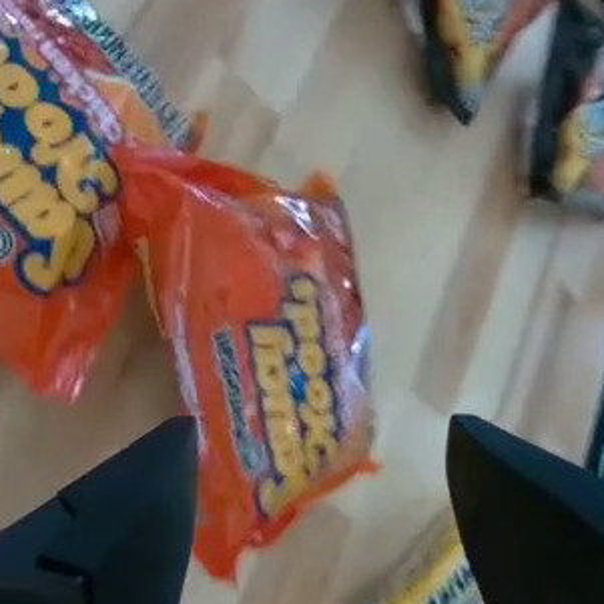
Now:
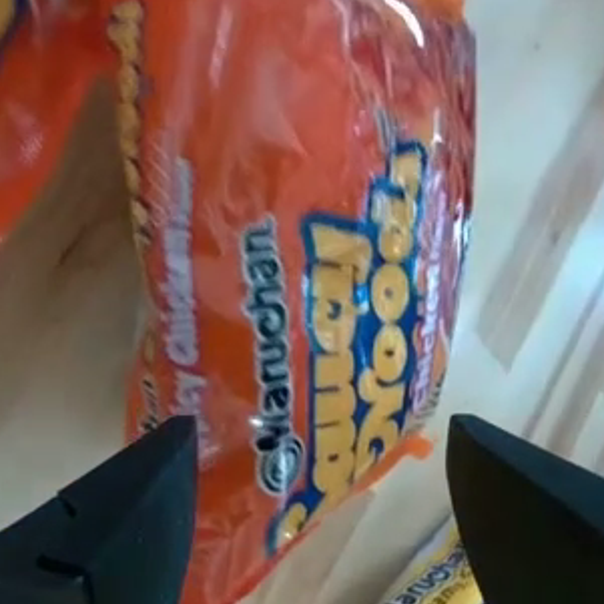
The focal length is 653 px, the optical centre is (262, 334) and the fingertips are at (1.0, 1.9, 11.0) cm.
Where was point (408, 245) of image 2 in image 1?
[316, 330]
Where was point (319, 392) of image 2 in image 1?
[269, 417]
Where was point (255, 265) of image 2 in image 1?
[221, 351]
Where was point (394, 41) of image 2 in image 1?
[280, 225]
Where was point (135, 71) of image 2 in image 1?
[149, 266]
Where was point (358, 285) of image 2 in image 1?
[286, 355]
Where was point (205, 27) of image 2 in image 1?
[179, 239]
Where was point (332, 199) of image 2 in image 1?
[257, 310]
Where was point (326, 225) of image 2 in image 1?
[257, 325]
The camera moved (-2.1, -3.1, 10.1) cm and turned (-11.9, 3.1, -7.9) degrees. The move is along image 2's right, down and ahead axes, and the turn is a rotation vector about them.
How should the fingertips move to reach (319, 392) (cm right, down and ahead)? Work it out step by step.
Same point in image 1: (269, 417)
Lens distortion: small
Without the rotation = (269, 417) rotated by (11.9, -3.1, 7.9) degrees = (232, 279)
Disparity in y = 279 - 392 = -113 px
Pixels from centre = 279 - 334 = -55 px
Depth = (focal length * move down - pixels from centre * move ahead) / disparity = (653 * (-3.1) - (-55) * 10.1) / (-113) = (-2024.3 - (-555.5)) / (-113) = -1468.8 / (-113) = 13.0 cm
Right of the camera = (x - centre x) * depth / focal length = (319 - 262) * 13.0 / 653 = 1.1 cm
Down from the camera = (y - centre y) * depth / focal length = (392 - 334) * 13.0 / 653 = 1.2 cm
Offset = (right, down, depth) - fingertips = (1.1, 1.2, 13.0) - (1.0, 1.9, 11.0) = (0.1, -0.7, 2.0) cm
Is that point where the fingertips would close? no
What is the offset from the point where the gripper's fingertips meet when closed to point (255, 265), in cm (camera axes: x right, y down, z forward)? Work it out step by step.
Same point in image 1: (221, 351)
Lens distortion: small
Without the rotation = (221, 351) rotated by (11.9, -3.1, 7.9) degrees = (192, 206)
Disparity in x = 192 - 255 = -63 px
Pixels from centre = 192 - 262 = -70 px
Depth = (focal length * move right - pixels from centre * move ahead) / disparity = (653 * (-2.1) - (-70) * 10.1) / (-63) = (-1371.3 - (-707)) / (-63) = -664.3 / (-63) = 10.5 cm
Right of the camera = (x - centre x) * depth / focal length = (255 - 262) * 10.5 / 653 = -0.1 cm
Down from the camera = (y - centre y) * depth / focal length = (265 - 334) * 10.5 / 653 = -1.1 cm
Offset = (right, down, depth) - fingertips = (-0.1, -1.1, 10.5) - (1.0, 1.9, 11.0) = (-1.1, -3.0, -0.5) cm
Is that point where the fingertips would close? no
